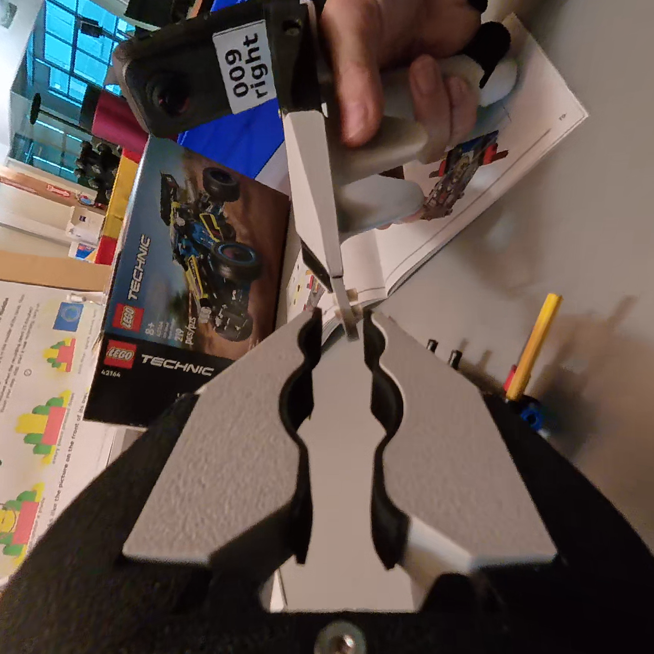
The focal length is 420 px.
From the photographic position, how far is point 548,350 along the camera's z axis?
16.9 centimetres

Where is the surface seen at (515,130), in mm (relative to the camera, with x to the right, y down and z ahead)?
(96, -98, 218)

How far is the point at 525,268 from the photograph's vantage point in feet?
0.625

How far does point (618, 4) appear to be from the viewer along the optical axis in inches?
7.39

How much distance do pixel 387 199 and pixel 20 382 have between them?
40.8 centimetres

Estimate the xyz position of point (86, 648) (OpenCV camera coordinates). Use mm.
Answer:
(-30, 41, 52)

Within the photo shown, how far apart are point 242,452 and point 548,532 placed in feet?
0.180

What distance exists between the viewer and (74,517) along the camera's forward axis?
68 mm

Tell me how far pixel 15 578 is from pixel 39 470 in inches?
16.09

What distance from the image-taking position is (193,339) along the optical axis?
37.0 cm

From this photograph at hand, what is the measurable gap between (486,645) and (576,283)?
15.5 centimetres

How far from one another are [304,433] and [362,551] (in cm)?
10.7

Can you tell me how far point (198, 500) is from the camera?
71 millimetres

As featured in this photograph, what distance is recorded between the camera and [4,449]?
15.62 inches

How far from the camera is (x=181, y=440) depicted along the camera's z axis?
84 millimetres

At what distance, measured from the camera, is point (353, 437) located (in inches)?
10.40

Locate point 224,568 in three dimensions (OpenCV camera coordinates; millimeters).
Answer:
(-15, 36, 61)
